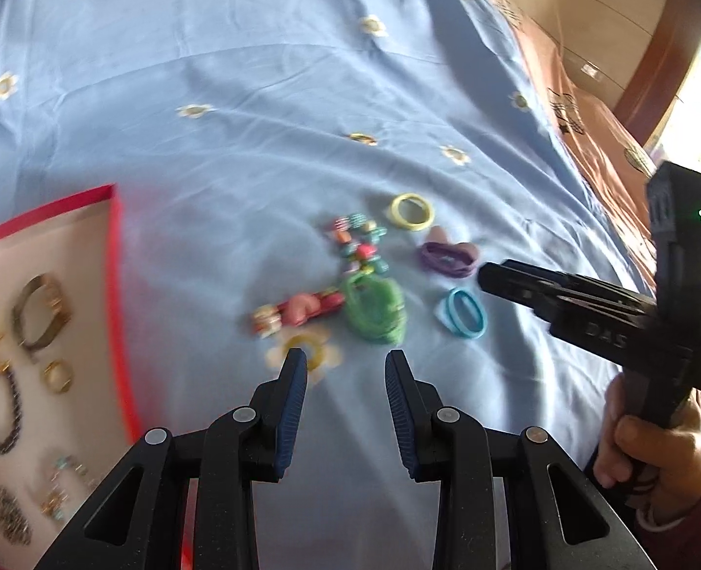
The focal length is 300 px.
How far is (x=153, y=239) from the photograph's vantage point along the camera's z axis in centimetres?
19.3

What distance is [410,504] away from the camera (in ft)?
0.426

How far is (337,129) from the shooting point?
0.320 meters

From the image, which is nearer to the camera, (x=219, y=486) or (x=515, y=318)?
(x=219, y=486)

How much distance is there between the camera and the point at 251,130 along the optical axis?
0.888 feet

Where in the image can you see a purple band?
(449, 257)

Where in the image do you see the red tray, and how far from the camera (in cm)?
(114,273), 15.7 cm

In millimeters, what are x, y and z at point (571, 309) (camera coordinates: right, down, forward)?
(97, 11, 107)

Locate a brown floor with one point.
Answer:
[604, 33]

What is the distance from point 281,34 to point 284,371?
46.5 cm

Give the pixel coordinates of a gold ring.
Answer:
(57, 376)

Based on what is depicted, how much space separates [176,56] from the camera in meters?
0.270

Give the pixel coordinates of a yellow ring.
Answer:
(410, 210)

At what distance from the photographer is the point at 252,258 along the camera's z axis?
20.5cm

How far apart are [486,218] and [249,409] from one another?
28.8cm

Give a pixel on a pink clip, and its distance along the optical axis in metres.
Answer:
[298,310], 0.185 metres

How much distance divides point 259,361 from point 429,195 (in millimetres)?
217

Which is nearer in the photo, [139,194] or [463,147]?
[139,194]

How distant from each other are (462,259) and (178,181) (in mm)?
249

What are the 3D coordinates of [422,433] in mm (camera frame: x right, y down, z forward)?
(19, 40, 72)

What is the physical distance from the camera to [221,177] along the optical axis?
23.2 centimetres

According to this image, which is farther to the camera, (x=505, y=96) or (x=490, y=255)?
(x=505, y=96)

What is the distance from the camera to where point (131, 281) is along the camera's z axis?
172 mm
